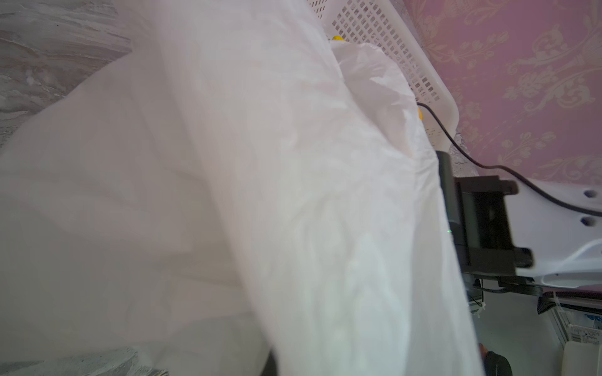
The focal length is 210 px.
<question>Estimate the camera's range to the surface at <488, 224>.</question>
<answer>approx. 0.148 meters</answer>
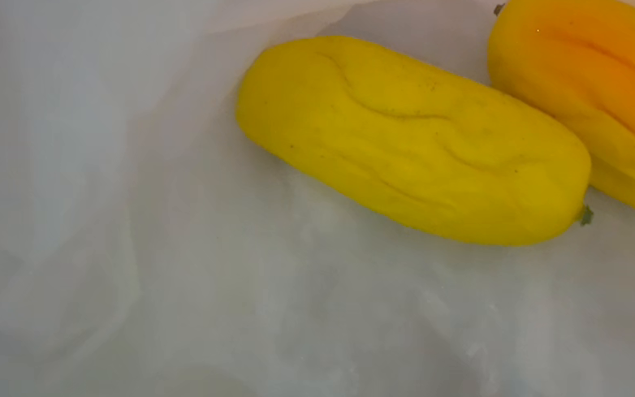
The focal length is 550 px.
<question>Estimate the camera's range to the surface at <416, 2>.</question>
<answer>approx. 0.235 meters</answer>
